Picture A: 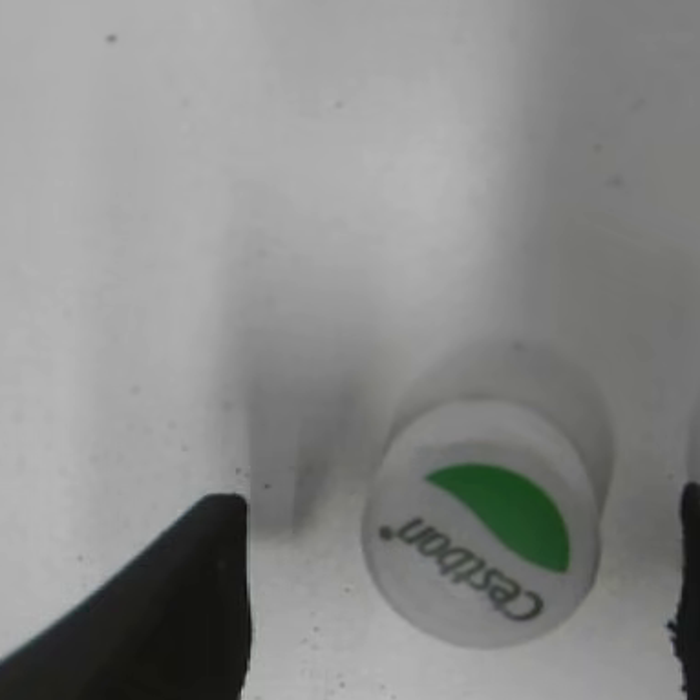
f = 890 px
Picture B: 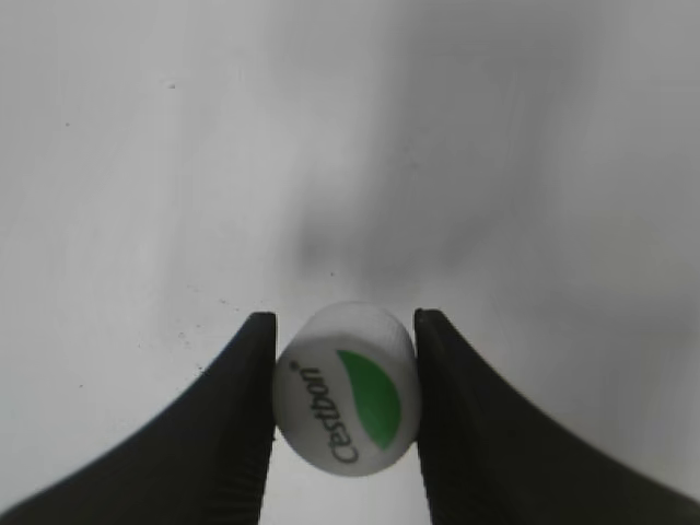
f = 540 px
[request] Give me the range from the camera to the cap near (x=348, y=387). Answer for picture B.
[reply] 9.9 cm.
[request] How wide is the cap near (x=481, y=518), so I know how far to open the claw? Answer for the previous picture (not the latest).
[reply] 2.9 cm.
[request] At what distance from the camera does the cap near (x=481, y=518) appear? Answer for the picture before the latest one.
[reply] 10.9 cm.
